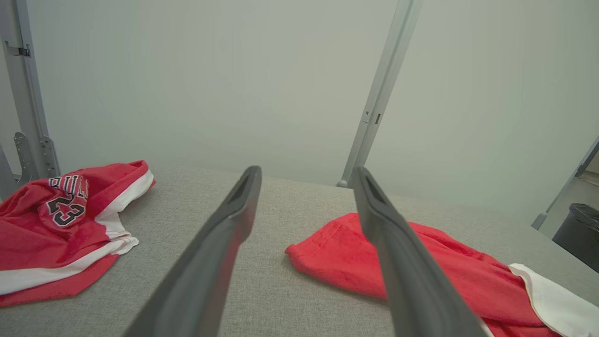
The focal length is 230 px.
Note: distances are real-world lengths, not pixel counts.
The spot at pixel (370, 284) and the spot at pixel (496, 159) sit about 93.8 cm from each other.
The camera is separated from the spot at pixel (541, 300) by 26.9 cm.
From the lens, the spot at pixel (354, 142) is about 78.7 cm away.
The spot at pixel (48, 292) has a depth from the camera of 19.5 cm.
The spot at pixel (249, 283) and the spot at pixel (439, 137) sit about 82.4 cm from each other.
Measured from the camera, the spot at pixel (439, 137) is 81.4 cm away.
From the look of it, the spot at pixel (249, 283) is 25.2 cm from the camera.
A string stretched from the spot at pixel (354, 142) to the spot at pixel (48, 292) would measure 75.0 cm.
